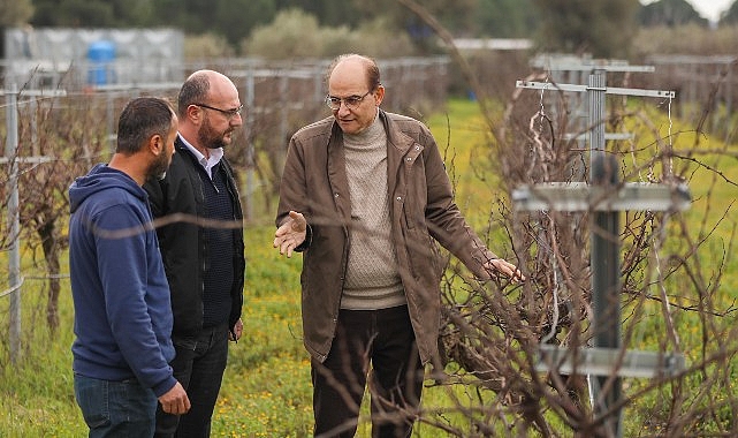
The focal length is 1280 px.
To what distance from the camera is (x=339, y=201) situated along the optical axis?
15.9 ft

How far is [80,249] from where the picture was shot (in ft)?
13.6

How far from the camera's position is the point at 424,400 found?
25.0 ft

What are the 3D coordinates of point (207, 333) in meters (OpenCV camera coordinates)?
(-0.62, 0.44, 4.93)

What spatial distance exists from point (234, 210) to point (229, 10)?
65.3 meters

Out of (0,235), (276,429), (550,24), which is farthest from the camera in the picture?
(550,24)

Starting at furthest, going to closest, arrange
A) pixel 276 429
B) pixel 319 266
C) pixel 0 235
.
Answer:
pixel 0 235 → pixel 276 429 → pixel 319 266

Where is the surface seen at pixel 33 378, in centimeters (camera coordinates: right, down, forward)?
(-208, 99, 796)

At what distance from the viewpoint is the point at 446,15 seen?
61.2 m

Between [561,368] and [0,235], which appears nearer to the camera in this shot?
[561,368]

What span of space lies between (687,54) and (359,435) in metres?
40.0

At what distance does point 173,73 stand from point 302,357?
24.7 m

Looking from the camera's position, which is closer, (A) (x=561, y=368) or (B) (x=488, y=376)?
(A) (x=561, y=368)

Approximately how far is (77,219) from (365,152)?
4.12ft

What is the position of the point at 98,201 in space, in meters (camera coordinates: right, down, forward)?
(-0.86, -0.06, 4.10)

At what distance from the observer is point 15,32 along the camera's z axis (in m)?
47.5

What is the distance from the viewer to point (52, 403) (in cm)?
748

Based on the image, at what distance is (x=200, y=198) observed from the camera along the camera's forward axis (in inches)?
190

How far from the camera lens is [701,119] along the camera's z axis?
3281 millimetres

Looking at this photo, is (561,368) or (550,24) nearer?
(561,368)

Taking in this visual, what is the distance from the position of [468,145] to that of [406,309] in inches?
815

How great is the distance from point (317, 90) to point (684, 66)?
18620 millimetres

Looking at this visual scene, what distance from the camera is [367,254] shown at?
4.86 meters
